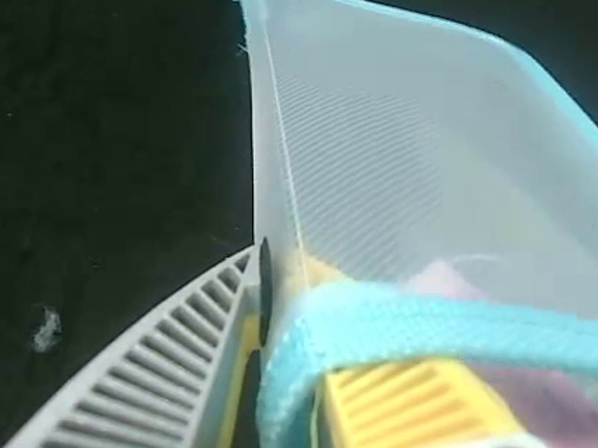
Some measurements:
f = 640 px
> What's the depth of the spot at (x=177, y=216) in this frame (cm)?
24.4
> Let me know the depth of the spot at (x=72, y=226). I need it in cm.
23.5
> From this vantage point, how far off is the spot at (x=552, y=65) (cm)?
31.0
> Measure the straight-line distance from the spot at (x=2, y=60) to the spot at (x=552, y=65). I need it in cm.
25.0
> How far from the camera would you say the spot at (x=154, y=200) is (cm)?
24.4
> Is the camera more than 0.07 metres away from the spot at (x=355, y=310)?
yes
